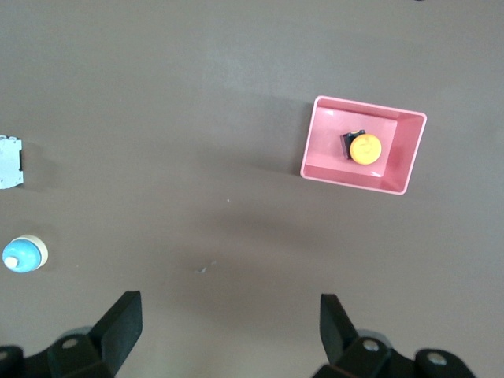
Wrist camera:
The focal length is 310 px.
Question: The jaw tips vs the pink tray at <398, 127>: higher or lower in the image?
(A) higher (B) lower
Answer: B

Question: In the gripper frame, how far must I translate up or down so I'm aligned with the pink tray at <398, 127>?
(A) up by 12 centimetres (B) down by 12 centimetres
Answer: A

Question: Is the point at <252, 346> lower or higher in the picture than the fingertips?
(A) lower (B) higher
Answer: A

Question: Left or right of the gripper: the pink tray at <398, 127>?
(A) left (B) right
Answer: B

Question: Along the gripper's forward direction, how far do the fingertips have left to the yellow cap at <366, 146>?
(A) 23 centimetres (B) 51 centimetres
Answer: A

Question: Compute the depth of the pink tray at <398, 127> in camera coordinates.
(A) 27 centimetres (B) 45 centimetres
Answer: B

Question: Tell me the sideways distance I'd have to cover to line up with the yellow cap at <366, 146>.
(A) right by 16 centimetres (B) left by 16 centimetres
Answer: A

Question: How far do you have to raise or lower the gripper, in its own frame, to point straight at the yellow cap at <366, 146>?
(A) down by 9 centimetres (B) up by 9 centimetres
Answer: B

